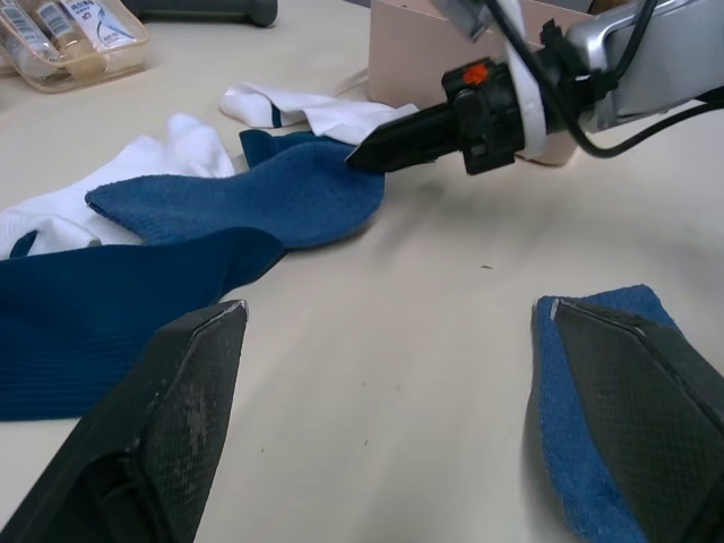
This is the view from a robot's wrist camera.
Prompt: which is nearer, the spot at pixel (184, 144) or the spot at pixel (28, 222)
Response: the spot at pixel (28, 222)

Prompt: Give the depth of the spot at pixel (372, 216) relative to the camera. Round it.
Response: ~0.31 m

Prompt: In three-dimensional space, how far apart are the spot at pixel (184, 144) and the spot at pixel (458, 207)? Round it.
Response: ~0.21 m

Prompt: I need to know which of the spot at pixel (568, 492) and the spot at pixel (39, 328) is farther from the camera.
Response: the spot at pixel (39, 328)

